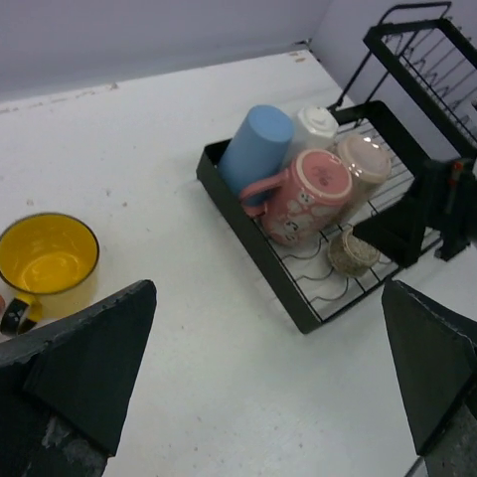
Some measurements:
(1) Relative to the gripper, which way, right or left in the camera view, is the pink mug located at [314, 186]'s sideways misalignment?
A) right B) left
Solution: A
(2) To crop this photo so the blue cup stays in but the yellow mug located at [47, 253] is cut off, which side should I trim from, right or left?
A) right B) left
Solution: B
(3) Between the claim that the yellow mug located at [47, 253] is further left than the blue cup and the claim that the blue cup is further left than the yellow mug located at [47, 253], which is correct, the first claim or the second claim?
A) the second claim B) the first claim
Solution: B
